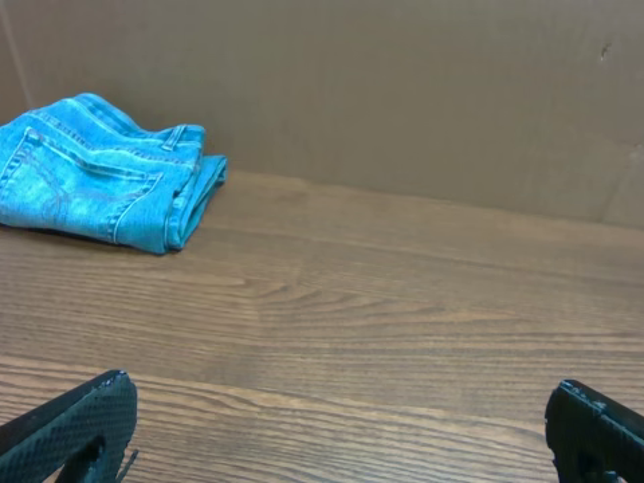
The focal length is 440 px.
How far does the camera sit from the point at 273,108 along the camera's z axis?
0.571 m

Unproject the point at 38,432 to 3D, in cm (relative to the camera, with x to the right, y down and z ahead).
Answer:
(-4.4, 2.9, 6.9)

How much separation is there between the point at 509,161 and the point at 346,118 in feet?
0.748

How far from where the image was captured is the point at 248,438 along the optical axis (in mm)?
268

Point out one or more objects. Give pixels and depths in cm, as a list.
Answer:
- back panel (452, 93): 53.8 cm

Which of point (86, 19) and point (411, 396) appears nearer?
point (411, 396)

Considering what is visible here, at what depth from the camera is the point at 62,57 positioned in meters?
0.567

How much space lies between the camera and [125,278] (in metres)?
0.388

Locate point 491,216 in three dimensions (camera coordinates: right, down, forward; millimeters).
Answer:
(234, -34, 588)

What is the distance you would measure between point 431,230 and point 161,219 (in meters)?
0.308

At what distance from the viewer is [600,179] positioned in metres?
0.580

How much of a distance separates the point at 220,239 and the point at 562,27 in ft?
1.503

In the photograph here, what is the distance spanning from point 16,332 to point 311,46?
16.46 inches

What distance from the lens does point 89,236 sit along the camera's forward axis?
0.433 m

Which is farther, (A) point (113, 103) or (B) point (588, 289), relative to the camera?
(A) point (113, 103)

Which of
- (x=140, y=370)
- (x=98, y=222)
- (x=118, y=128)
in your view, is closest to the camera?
(x=140, y=370)

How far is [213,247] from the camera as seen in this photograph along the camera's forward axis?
0.445 m

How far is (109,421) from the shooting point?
87mm
